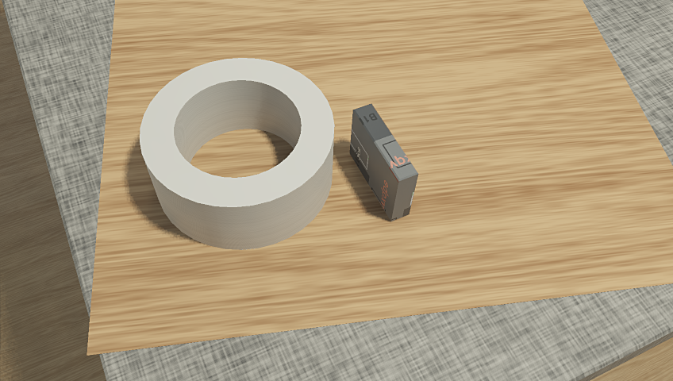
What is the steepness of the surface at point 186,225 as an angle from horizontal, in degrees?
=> 90
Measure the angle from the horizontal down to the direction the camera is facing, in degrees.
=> 56
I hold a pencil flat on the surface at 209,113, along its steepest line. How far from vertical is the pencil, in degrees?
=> 0
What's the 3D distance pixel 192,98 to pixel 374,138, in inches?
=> 5
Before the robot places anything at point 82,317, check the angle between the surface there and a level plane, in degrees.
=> 0
